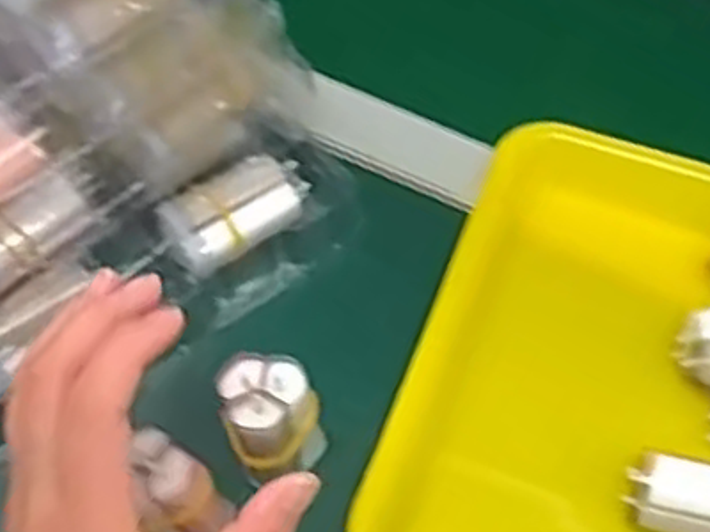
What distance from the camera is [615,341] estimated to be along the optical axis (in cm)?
49.2

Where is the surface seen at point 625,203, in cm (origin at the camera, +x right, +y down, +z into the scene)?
(13.2, -3.1, 51.7)

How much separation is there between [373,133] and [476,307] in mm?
172

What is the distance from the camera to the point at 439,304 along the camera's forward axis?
0.484m

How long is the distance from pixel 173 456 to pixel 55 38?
0.162 m

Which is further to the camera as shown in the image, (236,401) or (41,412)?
(236,401)

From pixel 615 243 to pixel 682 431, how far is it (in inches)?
3.87

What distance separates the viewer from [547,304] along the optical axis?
50.1 centimetres

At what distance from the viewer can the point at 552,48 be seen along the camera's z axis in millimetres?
1792

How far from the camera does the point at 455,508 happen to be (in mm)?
450

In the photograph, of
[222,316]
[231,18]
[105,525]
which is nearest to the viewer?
[105,525]

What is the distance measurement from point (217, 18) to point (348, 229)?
12.3 centimetres

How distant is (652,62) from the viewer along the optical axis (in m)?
1.712

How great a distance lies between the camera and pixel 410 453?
45.5cm

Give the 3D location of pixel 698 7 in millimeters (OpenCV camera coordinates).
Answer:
(526, -395, 1637)

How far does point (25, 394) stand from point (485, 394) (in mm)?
205

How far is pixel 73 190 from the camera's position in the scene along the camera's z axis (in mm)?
476

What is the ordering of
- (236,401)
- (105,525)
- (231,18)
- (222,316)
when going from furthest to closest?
1. (222,316)
2. (231,18)
3. (236,401)
4. (105,525)

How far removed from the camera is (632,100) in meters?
1.746

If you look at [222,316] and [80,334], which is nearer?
[80,334]

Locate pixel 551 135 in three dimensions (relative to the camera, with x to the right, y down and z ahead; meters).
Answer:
(0.097, -0.064, 0.526)

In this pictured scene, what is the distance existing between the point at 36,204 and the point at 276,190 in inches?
4.35

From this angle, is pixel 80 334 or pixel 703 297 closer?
pixel 80 334
